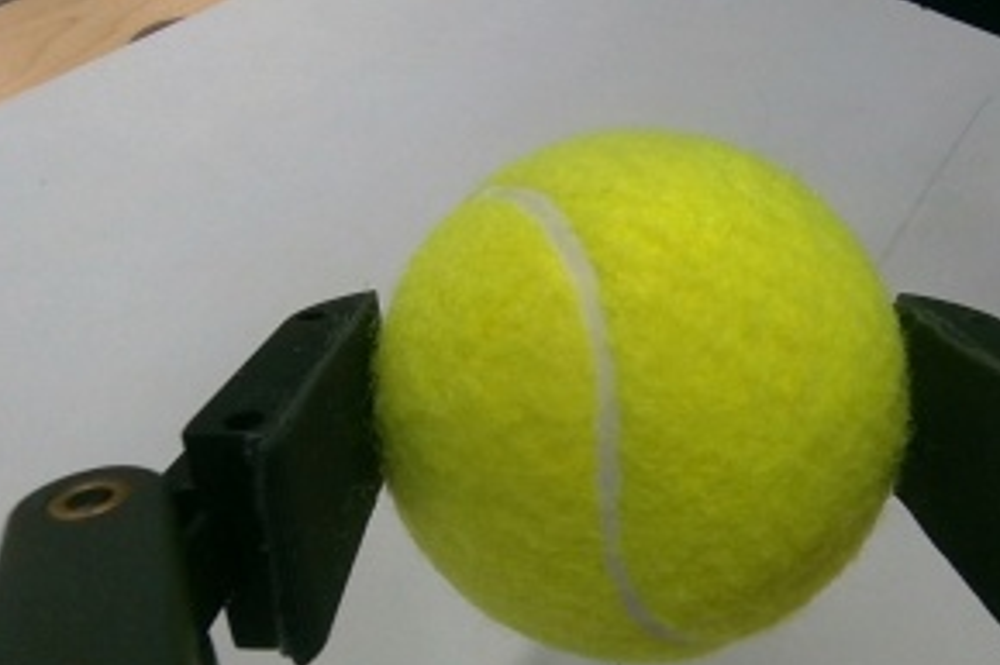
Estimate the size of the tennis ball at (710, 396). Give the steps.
Actual size ≈ 6.5 cm
Endpoints: (377, 396), (905, 396)
Apparent size = 905 − 377 = 528 px
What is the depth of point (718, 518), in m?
0.080
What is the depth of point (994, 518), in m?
0.084
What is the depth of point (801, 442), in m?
0.080
